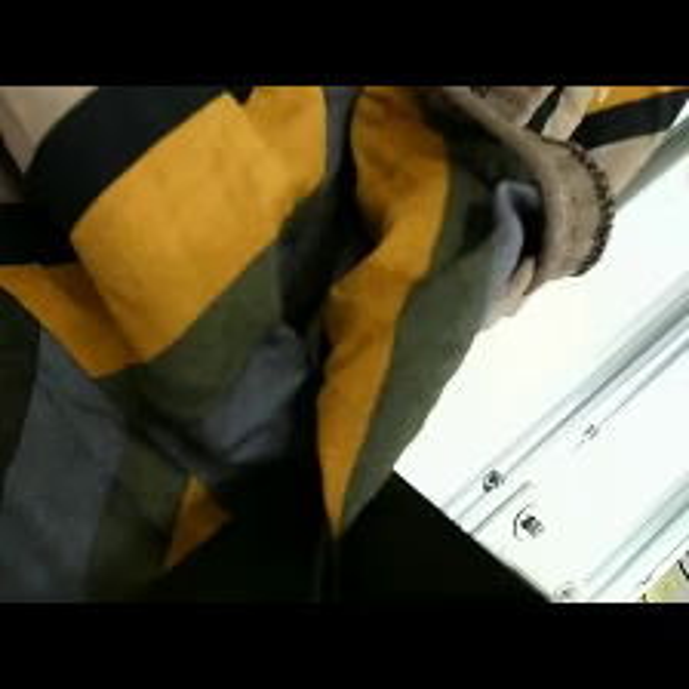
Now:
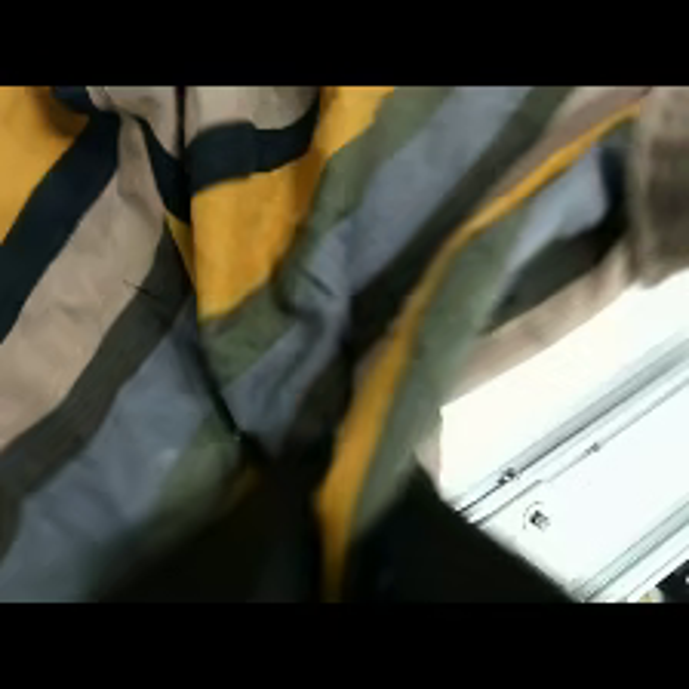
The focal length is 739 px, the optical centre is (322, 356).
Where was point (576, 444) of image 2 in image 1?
[570, 429]
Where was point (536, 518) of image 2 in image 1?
[529, 522]
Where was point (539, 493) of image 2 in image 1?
[530, 496]
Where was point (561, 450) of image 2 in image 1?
[551, 441]
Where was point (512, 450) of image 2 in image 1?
[493, 452]
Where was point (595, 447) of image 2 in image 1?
[591, 430]
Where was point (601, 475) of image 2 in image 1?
[604, 456]
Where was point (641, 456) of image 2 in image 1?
[649, 426]
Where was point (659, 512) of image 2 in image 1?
[680, 477]
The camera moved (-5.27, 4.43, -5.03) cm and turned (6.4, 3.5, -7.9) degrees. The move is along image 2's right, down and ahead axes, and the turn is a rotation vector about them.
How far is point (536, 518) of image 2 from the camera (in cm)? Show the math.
Match in image 1: (529, 522)
Lens distortion: small
Without the rotation = (529, 522) rotated by (-6.4, -3.5, 7.9) degrees = (456, 633)
Disparity in y = 633 - 518 = 115 px
Pixels from centre = 633 - 356 = 277 px
Depth = (focal length * move down - pixels from centre * move ahead) / disparity = (739 * 4.43 - 277 * (-5.03)) / 115 = (3273.77 - (-1393.31)) / 115 = 4667.08 / 115 = 40.6 cm
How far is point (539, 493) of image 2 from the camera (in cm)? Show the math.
Match in image 1: (530, 496)
Lens distortion: small
Without the rotation = (530, 496) rotated by (-6.4, -3.5, 7.9) degrees = (460, 606)
Disparity in y = 606 - 493 = 113 px
Pixels from centre = 606 - 356 = 250 px
Depth = (focal length * move down - pixels from centre * move ahead) / disparity = (739 * 4.43 - 250 * (-5.03)) / 113 = (3273.77 - (-1257.5)) / 113 = 4531.27 / 113 = 40.1 cm
